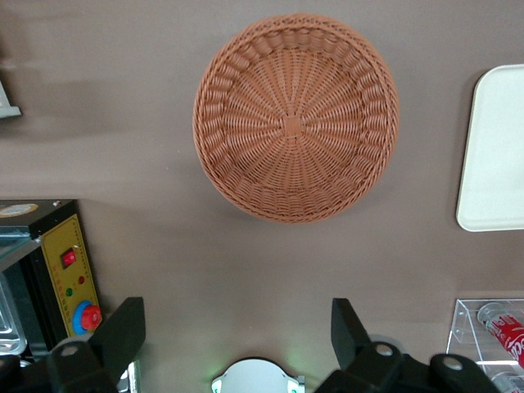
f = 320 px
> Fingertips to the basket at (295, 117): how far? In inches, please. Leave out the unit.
14.7
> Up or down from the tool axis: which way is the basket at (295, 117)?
up
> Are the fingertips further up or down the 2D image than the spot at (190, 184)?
down
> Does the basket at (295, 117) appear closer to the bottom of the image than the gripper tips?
no
